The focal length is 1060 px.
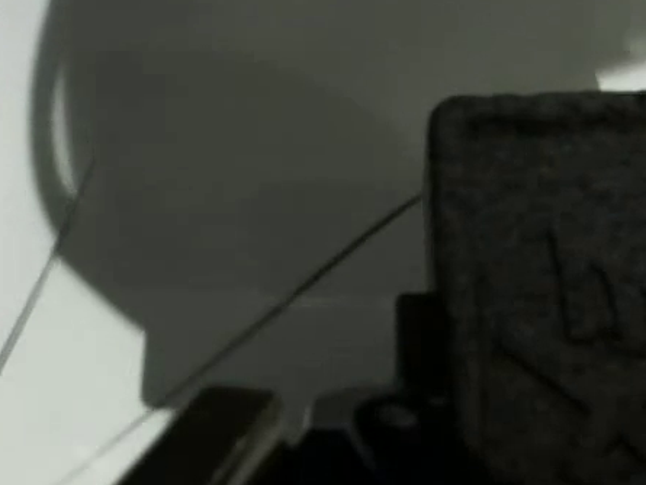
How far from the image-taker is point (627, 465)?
153 millimetres

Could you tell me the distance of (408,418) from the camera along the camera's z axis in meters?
0.121

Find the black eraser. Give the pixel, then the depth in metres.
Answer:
(581, 163), 0.177 metres

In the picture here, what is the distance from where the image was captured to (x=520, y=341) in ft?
0.533

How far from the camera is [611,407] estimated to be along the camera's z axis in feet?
0.514

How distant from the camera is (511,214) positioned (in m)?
0.174

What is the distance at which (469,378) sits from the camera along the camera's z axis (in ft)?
0.526

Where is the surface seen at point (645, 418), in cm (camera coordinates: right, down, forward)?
(4.8, 2.6, 15.5)

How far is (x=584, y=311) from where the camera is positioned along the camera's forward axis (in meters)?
0.164

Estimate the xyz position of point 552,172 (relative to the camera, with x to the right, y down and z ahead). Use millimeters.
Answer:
(39, -12, 177)

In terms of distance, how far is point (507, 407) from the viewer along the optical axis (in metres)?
0.160

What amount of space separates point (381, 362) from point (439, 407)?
12.4 centimetres
